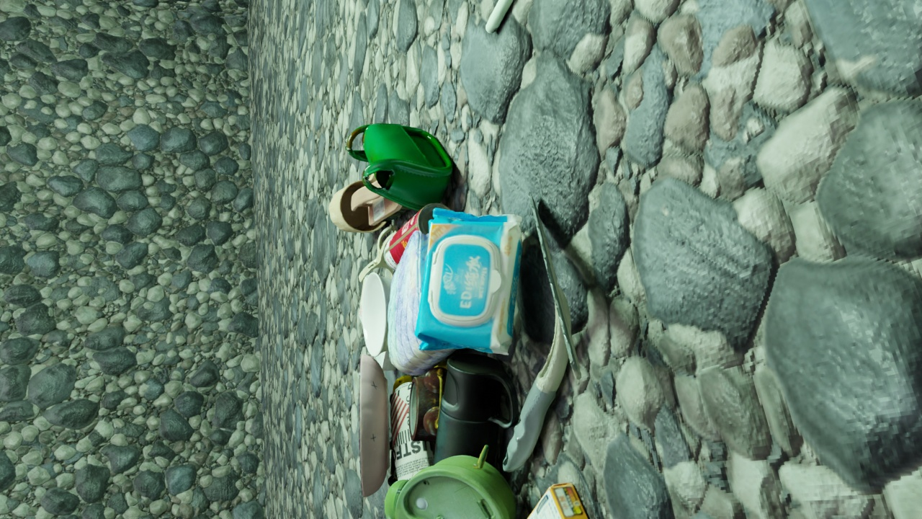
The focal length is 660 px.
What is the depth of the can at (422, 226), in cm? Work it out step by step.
Edges: (440, 203), (387, 264)
True size ≈ 10.2 cm
Apparent size = √((440 - 387)² + (264 - 203)²) = 81 px
Distance = focal length · true size / apparent size = 660 · 10.2 / 81 = 83.1 cm
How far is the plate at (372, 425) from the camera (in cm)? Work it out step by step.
Edges: (372, 357), (372, 494)
True size ≈ 19.0 cm
Apparent size = 494 - 357 = 137 px
Distance = focal length · true size / apparent size = 660 · 19.0 / 137 = 91.5 cm
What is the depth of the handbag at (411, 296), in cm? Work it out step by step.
Edges: (412, 234), (440, 361)
True size ≈ 15.1 cm
Apparent size = √((440 - 412)² + (361 - 234)²) = 130 px
Distance = focal length · true size / apparent size = 660 · 15.1 / 130 = 76.7 cm
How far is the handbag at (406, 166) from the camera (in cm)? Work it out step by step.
Edges: (348, 154), (448, 154)
True size ≈ 12.7 cm
Apparent size = 448 - 348 = 100 px
Distance = focal length · true size / apparent size = 660 · 12.7 / 100 = 83.8 cm
